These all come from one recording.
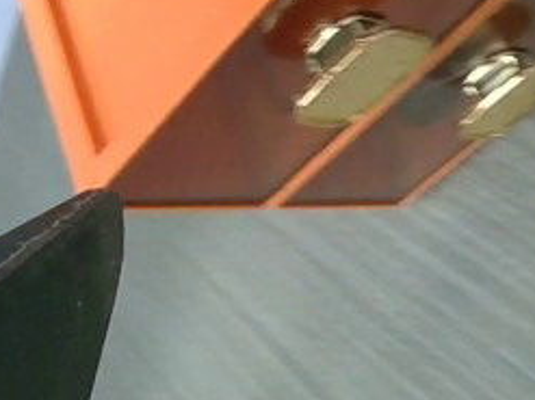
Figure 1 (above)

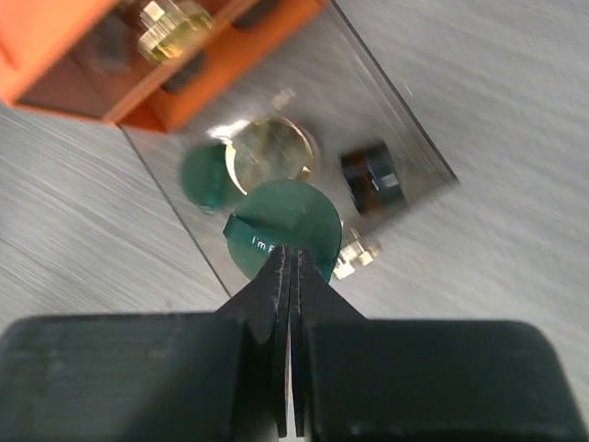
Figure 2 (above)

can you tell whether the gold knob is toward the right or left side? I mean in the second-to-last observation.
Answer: right
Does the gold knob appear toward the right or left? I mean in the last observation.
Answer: left
